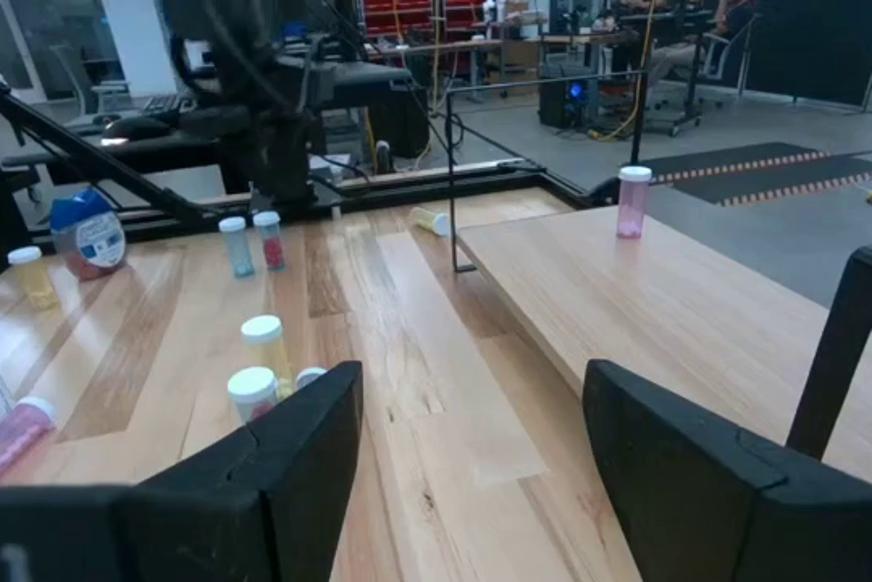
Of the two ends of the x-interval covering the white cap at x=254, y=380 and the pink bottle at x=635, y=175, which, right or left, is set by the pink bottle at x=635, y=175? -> Right
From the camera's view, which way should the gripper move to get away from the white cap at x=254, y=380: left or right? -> Right
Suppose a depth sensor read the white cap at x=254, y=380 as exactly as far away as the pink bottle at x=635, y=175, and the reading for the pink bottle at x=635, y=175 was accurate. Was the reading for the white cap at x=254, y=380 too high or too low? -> Too high
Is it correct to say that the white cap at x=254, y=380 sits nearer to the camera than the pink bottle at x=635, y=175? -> Yes
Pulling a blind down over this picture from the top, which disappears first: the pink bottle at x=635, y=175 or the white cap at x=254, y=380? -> The pink bottle
